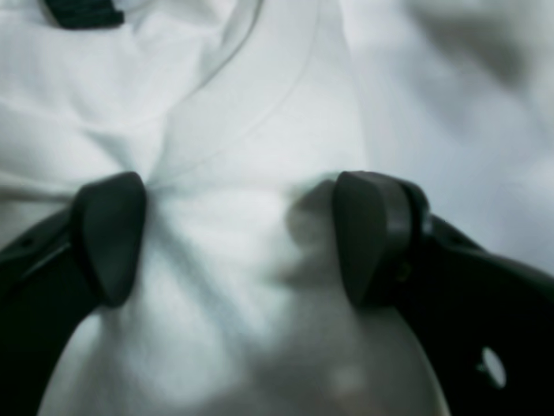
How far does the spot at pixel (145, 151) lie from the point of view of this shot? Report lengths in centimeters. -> 11.5 cm
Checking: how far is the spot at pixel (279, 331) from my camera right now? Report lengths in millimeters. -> 106 mm
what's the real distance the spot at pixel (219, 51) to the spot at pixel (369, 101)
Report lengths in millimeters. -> 67 mm
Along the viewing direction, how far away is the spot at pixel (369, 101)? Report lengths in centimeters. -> 14.0 cm
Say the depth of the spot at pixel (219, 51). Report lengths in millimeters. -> 127 mm
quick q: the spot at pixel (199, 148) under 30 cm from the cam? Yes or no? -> Yes
